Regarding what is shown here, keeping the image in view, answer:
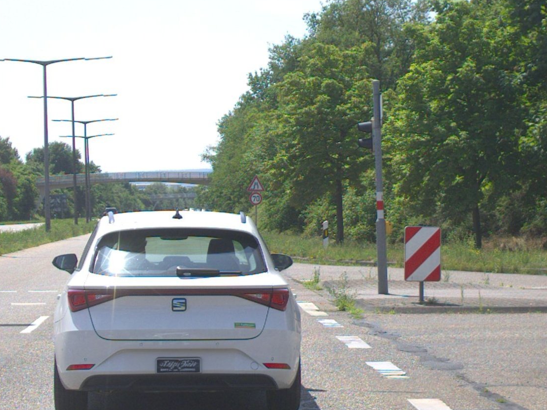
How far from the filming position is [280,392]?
35.4ft

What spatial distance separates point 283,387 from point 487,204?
38070 millimetres

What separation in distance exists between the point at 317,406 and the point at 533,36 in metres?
38.7

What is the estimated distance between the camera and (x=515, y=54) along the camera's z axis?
5163 cm

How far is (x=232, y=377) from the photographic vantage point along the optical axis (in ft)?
34.8

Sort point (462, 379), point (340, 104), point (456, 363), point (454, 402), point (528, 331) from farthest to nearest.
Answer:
1. point (340, 104)
2. point (528, 331)
3. point (456, 363)
4. point (462, 379)
5. point (454, 402)

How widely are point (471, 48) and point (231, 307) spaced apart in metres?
40.1

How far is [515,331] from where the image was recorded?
19.7 m

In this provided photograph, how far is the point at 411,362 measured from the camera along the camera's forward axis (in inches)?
627

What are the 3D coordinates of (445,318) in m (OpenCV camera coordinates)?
(2.19, 1.44, 21.68)

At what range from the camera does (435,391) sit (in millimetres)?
13551

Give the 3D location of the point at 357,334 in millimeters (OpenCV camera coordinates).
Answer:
(955, 1474, 19388)

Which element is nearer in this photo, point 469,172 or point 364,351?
point 364,351

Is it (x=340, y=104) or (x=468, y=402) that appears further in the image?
(x=340, y=104)

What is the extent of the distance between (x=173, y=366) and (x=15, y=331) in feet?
31.0

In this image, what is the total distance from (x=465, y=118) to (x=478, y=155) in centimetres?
201

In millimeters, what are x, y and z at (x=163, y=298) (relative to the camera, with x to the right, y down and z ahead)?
(-696, 586, 10662)

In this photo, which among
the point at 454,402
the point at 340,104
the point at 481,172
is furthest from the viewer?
the point at 340,104

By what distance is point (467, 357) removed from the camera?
16430 millimetres

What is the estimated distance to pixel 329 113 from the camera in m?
56.7

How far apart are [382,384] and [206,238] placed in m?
3.47

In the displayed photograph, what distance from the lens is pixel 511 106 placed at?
49495mm

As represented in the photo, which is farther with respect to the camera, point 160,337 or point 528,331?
point 528,331
